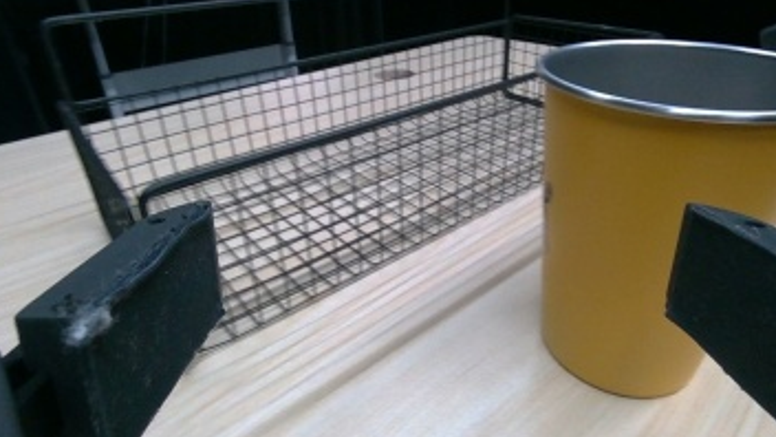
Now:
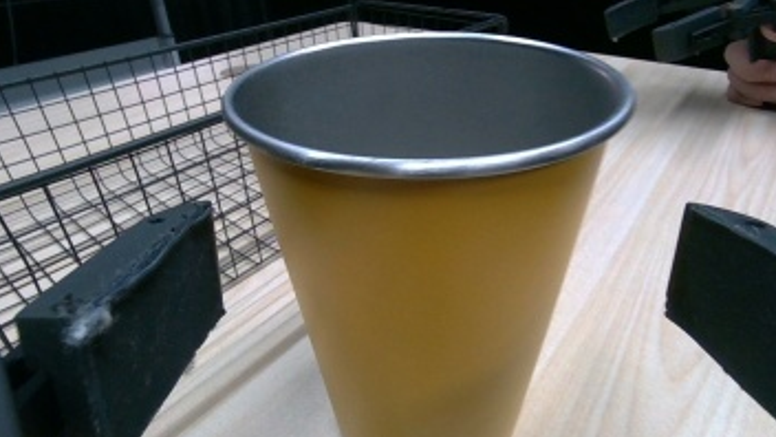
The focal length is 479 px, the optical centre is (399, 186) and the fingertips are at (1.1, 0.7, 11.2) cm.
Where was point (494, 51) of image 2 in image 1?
[716, 57]
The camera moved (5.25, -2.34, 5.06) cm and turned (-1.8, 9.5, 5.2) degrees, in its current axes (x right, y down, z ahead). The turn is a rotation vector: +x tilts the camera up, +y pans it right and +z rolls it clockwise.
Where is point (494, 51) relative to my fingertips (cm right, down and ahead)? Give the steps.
In image 1: (716, 57)
Lens distortion: small
With the camera's turn undone = (716, 57) rotated by (1.8, -9.5, -5.2) degrees = (602, 30)
Shift in x = 602 - 494 = 108 px
Pixels from centre = 602 - 399 = 203 px
Depth = (focal length * move right - pixels from centre * move ahead) / shift = (479 * 5.25 - 203 * 5.06) / 108 = (2514.75 - 1027.18) / 108 = 1487.57 / 108 = 13.8 cm
Right of the camera = (x - centre x) * depth / focal length = (494 - 399) * 13.8 / 479 = 2.7 cm
Down from the camera = (y - centre y) * depth / focal length = (51 - 186) * 13.8 / 479 = -3.9 cm
Offset = (right, down, depth) - fingertips = (2.7, -3.9, 13.8) - (1.1, 0.7, 11.2) = (1.6, -4.6, 2.6) cm
If I closed now, would that point be between the fingertips? no
